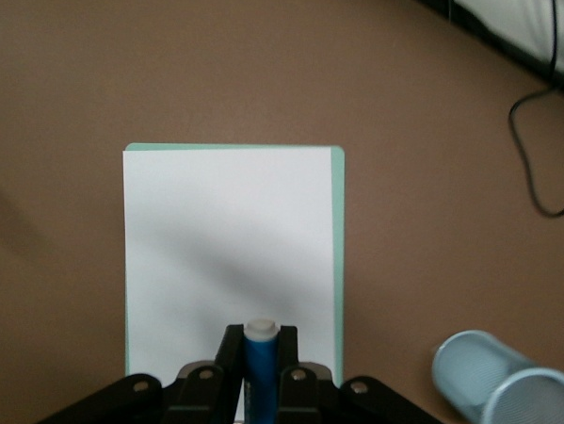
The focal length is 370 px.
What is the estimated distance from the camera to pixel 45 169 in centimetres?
36.6

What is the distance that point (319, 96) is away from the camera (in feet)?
1.239

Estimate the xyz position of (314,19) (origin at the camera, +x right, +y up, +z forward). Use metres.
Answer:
(0.033, 0.199, 0.377)

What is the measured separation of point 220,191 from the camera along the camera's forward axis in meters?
0.372

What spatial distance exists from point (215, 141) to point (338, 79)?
0.143m

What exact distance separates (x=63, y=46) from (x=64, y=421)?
0.383 metres

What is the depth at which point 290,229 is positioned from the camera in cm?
37.5

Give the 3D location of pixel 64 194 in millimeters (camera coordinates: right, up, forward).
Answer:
(-218, 17, 367)

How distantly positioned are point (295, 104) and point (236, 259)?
6.71 inches

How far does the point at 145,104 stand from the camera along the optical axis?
1.212ft

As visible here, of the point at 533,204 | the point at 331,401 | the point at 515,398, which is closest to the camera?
the point at 331,401

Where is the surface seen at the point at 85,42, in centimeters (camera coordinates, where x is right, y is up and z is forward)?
(-19.7, 16.9, 36.6)

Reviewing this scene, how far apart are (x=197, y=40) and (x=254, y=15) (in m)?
0.064

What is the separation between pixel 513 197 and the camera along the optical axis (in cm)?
38.7

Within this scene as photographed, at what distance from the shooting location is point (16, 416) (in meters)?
0.365

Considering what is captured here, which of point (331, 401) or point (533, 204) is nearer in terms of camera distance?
point (331, 401)

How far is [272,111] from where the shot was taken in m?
0.376

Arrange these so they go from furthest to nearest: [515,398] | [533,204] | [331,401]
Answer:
[533,204], [515,398], [331,401]

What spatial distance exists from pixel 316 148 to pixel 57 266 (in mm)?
288

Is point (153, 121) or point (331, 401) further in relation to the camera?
point (153, 121)

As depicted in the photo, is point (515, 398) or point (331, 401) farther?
point (515, 398)

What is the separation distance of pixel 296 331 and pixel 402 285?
0.262 m

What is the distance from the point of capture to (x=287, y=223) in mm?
375
